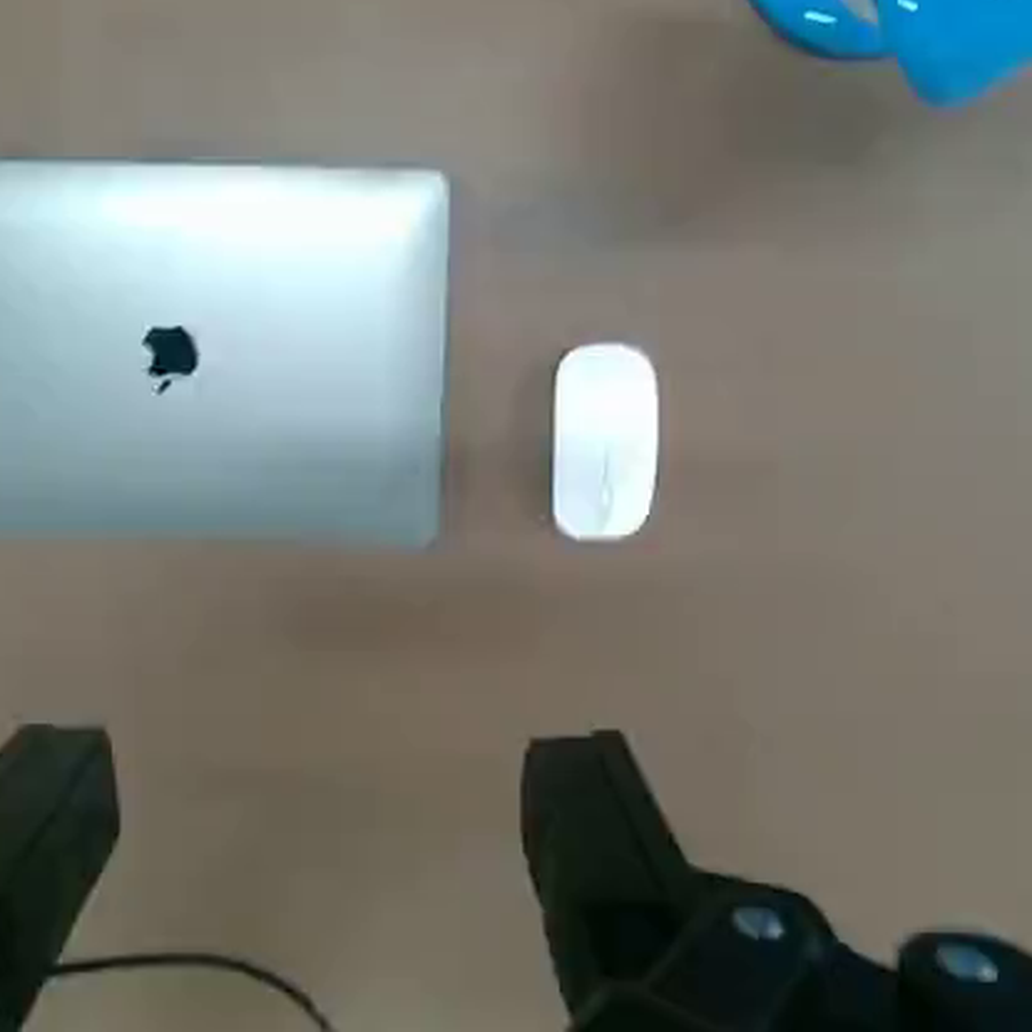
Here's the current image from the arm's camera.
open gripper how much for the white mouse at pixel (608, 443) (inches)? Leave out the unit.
2.4
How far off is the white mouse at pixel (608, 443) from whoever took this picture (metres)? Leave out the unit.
0.549
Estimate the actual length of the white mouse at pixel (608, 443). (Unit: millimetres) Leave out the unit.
114
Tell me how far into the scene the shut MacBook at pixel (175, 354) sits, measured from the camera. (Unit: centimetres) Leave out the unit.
54.0
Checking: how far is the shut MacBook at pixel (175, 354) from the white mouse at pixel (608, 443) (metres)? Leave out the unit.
0.250
